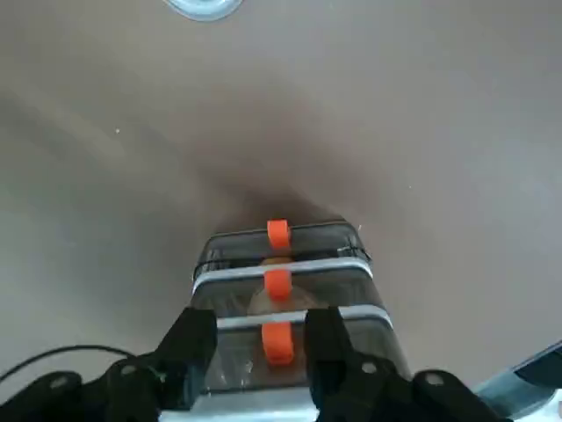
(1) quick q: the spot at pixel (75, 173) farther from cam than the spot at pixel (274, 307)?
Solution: yes
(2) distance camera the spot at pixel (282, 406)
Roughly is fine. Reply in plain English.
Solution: From the look of it, the spot at pixel (282, 406) is 15 centimeters from the camera.
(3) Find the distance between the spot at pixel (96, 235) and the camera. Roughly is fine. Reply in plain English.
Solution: The distance between the lens and the spot at pixel (96, 235) is 29 centimeters.
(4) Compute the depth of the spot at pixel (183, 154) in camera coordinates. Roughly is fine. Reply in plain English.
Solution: Looking through the camera, the spot at pixel (183, 154) is about 26 centimeters away.
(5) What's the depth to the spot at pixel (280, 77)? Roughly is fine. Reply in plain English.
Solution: The estimated depth of the spot at pixel (280, 77) from the camera is 23 centimeters.
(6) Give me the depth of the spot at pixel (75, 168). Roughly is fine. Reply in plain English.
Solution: The z-distance from the camera to the spot at pixel (75, 168) is 26 centimeters.
